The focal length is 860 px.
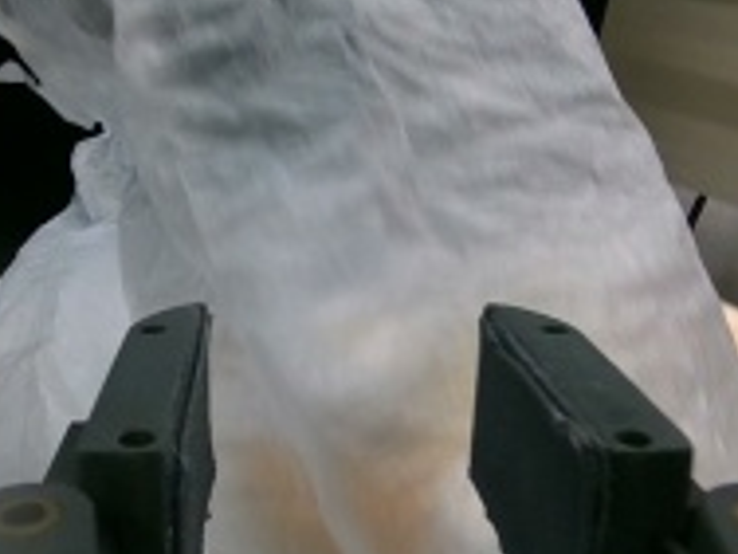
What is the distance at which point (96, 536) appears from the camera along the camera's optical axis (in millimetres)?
67

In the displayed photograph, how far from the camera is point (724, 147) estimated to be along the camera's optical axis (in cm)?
162.3

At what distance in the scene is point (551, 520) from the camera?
8.7 centimetres

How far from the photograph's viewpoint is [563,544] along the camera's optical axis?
8.4cm

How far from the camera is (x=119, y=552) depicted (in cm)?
7.4

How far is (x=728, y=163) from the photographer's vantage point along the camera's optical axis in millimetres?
1627

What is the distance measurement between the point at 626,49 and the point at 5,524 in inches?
70.32

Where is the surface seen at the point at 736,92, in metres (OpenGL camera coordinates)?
(0.627, 0.317, -1.575)

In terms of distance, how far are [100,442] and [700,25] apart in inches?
66.42

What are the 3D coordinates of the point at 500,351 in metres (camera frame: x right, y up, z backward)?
(0.015, -0.009, -0.101)

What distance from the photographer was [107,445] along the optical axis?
0.245 feet

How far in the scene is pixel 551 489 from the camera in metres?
0.09

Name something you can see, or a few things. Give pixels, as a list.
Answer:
- bag (363, 147)
